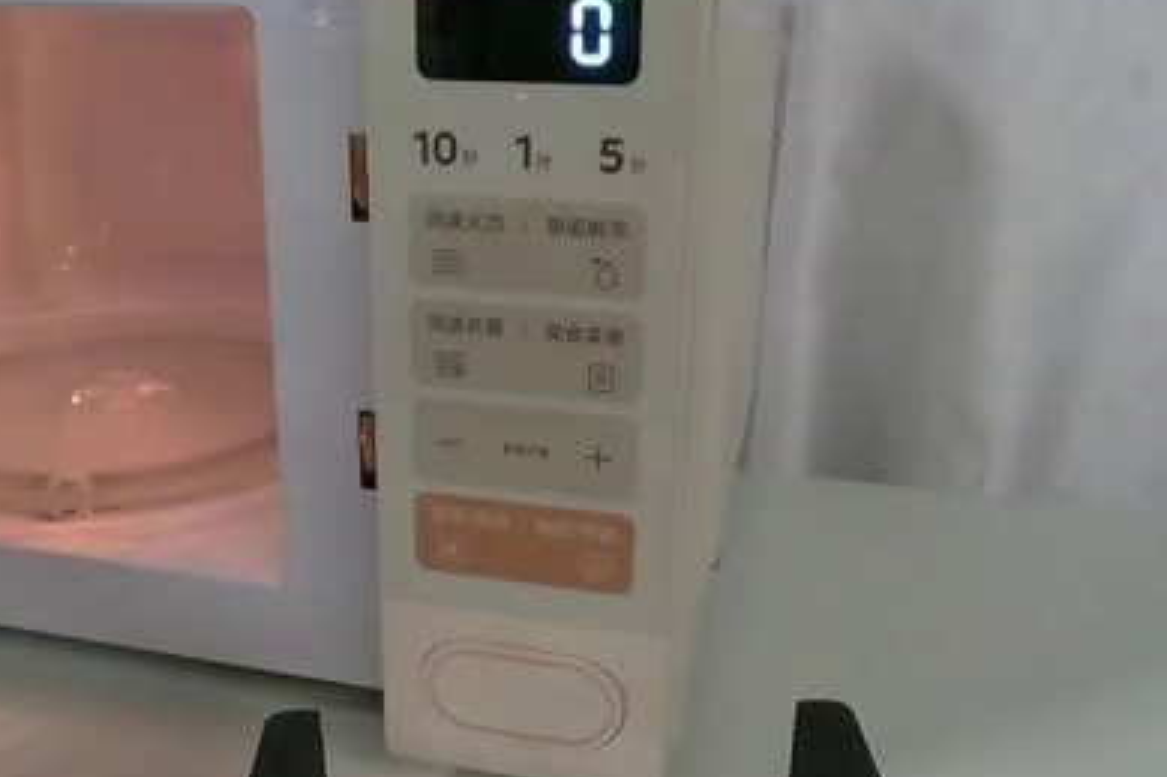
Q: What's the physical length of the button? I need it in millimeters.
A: 56mm
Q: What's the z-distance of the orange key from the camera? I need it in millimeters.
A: 315mm
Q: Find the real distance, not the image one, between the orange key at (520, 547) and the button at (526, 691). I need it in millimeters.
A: 45mm
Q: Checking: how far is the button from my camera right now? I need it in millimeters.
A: 329mm
